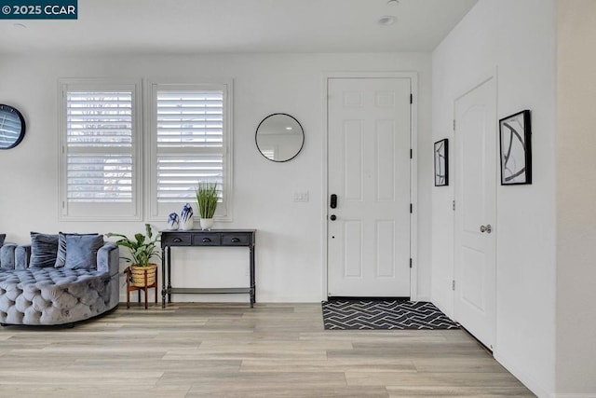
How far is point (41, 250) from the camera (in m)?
3.959
